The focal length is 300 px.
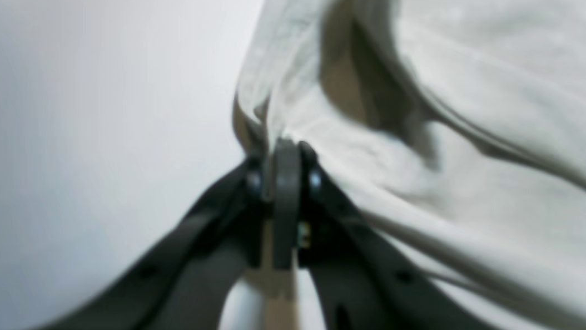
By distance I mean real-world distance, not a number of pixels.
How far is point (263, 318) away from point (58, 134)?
10.1 cm

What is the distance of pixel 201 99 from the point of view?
0.358 feet

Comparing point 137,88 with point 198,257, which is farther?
point 137,88

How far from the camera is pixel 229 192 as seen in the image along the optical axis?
88 mm

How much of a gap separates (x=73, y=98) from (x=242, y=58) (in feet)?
0.203

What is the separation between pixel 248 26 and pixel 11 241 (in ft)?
0.382

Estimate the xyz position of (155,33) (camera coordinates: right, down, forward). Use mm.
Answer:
(-49, -47, 107)

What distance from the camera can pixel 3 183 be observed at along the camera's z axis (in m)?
0.101

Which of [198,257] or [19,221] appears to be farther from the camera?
[19,221]

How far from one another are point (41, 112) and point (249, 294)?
100 millimetres

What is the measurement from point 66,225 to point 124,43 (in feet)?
0.226

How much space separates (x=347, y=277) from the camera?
2.93 inches

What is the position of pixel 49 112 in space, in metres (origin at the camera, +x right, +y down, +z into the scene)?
(-0.087, -0.019, 0.103)

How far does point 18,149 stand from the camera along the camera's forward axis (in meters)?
0.102

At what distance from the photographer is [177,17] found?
108 mm

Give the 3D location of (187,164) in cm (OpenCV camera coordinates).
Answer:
(-3.9, 0.0, 10.9)

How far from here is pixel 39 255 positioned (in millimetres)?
103

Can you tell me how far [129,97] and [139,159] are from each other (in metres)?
0.022

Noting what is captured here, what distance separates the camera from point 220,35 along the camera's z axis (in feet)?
0.361

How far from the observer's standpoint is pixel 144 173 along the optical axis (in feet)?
0.350
